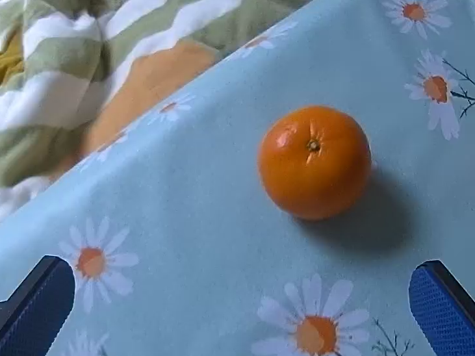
breadth of the orange fruit at column 312, row 158 (inches): 2.2
the orange fruit at column 312, row 158 distance from lens (inches): 7.3
